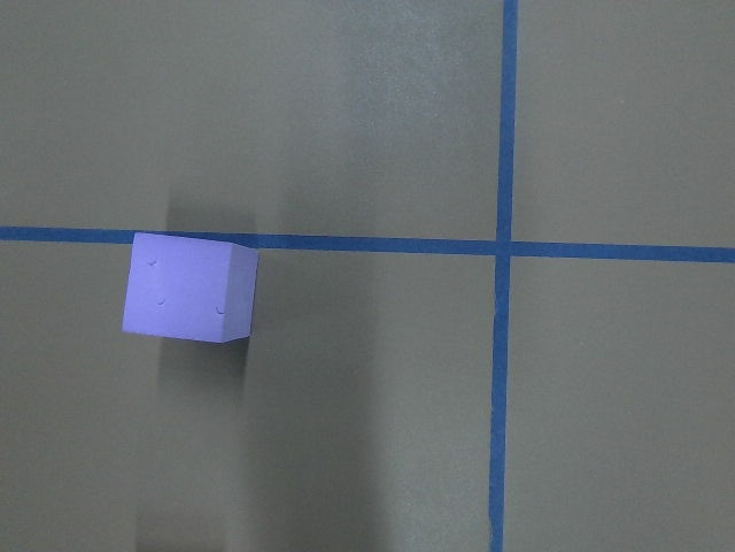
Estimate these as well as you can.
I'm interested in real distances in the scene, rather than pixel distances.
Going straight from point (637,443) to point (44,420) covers 16 inches.
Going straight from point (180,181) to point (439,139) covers 7 inches.
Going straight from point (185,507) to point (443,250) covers 10 inches.
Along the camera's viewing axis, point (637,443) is 14 inches out.
